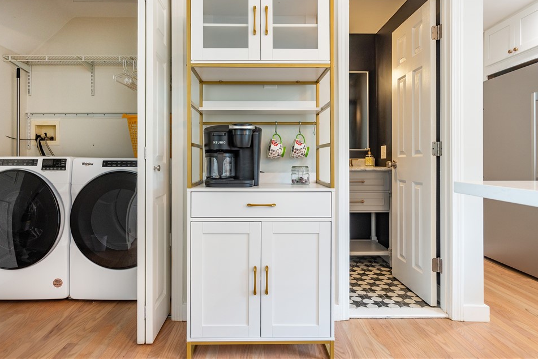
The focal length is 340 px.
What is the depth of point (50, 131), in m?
3.125
